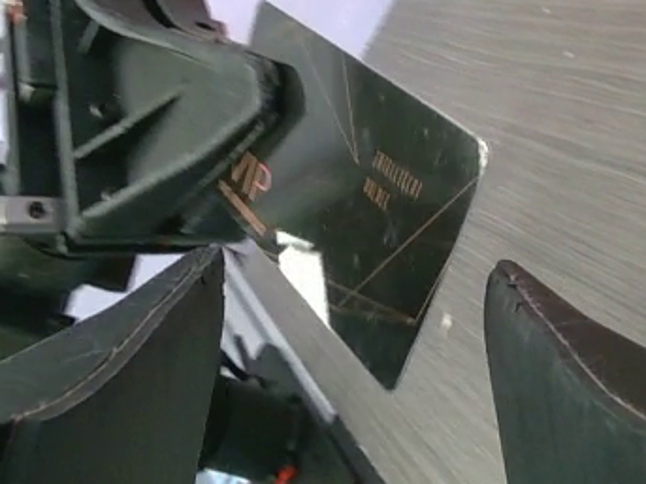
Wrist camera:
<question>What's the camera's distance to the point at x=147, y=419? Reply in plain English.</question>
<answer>Around 10 cm.</answer>
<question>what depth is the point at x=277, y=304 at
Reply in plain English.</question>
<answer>It's 65 cm away.</answer>
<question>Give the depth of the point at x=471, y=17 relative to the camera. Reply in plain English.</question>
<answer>57 cm.</answer>
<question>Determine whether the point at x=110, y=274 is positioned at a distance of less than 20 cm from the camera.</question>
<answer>no</answer>
